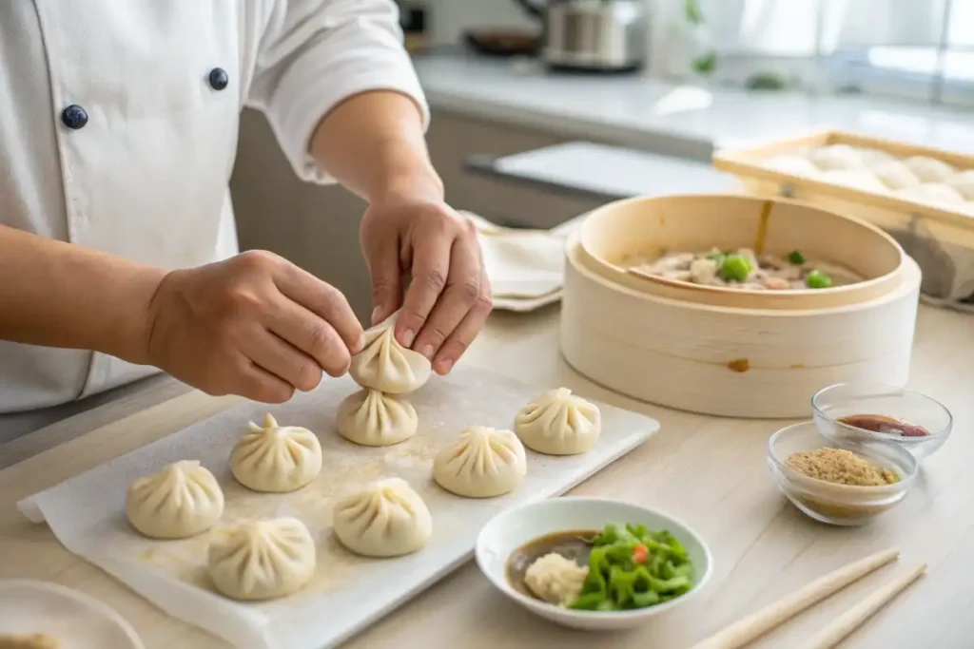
Need to know how long the white ceramic dish seen at <580, 519> is before moving on. Give it in inches. Use a full sentence.
Answer: The estimate for the length of the white ceramic dish seen at <580, 519> is 5.2 in.
Which would measure longer end to end, the small glass bowl seen at <834, 493> or the bamboo steamer seen at <730, 336>? Use a full sentence.
Answer: Judging true size, the larger of the small glass bowl seen at <834, 493> and the bamboo steamer seen at <730, 336> is the bamboo steamer.
Length of the green vegetable garnish seen at <633, 569>? Give it in inches. Use a full sentence.
Answer: The length of the green vegetable garnish seen at <633, 569> is about 2.7 in.
Width across the raw dumpling on tray seen at <262, 559>, please. Give it in inches. Use a full sentence.
Answer: To fit around the raw dumpling on tray seen at <262, 559>, the fingers should spread 2.3 in.
